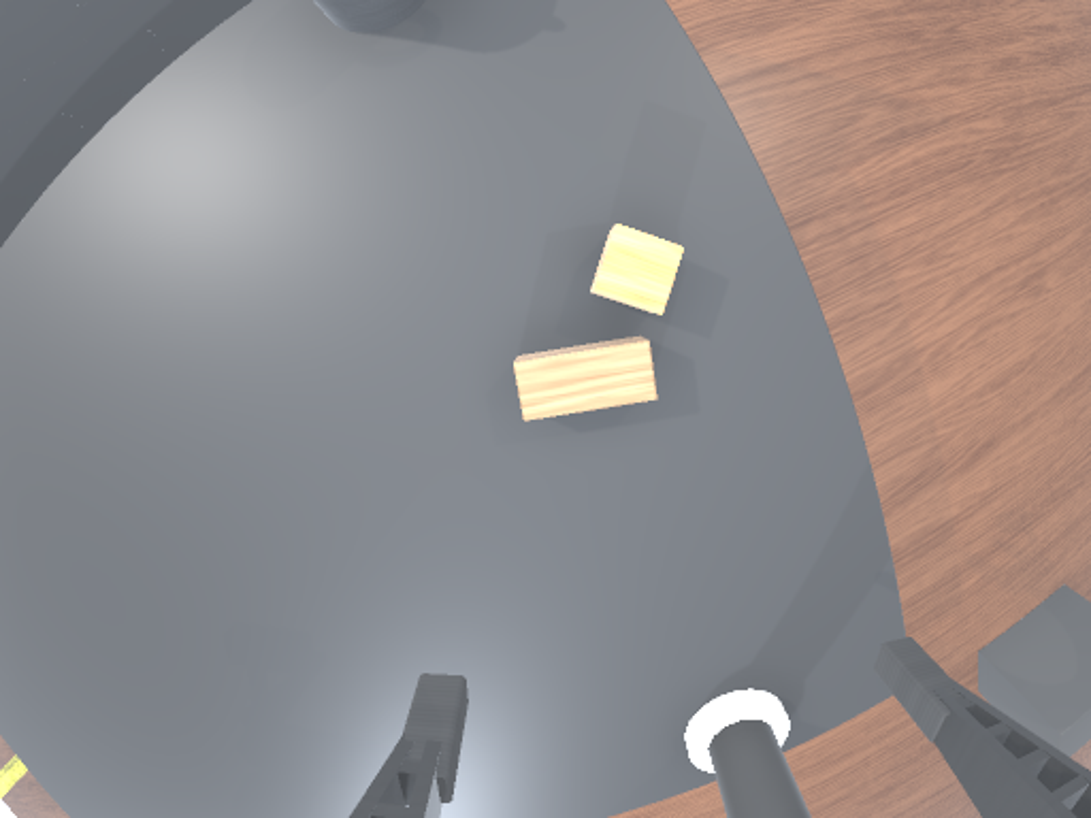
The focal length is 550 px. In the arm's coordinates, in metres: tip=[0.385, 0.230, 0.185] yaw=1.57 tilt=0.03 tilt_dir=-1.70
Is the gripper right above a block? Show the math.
Block: pixel (584, 378)
Spot straight below the gripper: (601, 411)
Offset right in the image ≈ -0.013 m
Offset up in the image ≈ 0.027 m
Image right, in the arm's axes = (cos(yaw), sin(yaw)) = (cos(1.57), sin(1.57)) = (0.001, 1.000)
Image up, in the arm's axes = (-sin(yaw), cos(yaw)) = (-1.000, 0.001)
Move = offset right × image right + offset up × image up = -0.013 × (0.001, 1.000) + 0.027 × (-1.000, 0.001) = (-0.027, -0.013) m
Target = tip + move = (0.385, 0.230) + (-0.027, -0.013) = (0.358, 0.217) m
Length of the move = √((-0.027)² + (-0.013)²) = 0.030 m
Lined up (within 0.02 m)? 0.030 ≥ 0.02, so no
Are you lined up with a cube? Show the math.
Cube: pixel (638, 269)
Spot straight below the gripper: (601, 411)
Offset right in the image ≈ 0.016 m
Offset up in the image ≈ 0.088 m
Image right, in the arm's axes = (cos(yaw), sin(yaw)) = (cos(1.57), sin(1.57)) = (0.001, 1.000)
Image up, in the arm's axes = (-sin(yaw), cos(yaw)) = (-1.000, 0.001)
Move = offset right × image right + offset up × image up = 0.016 × (0.001, 1.000) + 0.088 × (-1.000, 0.001) = (-0.088, 0.016) m
Target = tip + move = (0.385, 0.230) + (-0.088, 0.016) = (0.297, 0.246) m
Length of the move = √((-0.088)² + 0.016²) = 0.089 m
Lined up (within 0.02 m)? 0.089 ≥ 0.02, so no
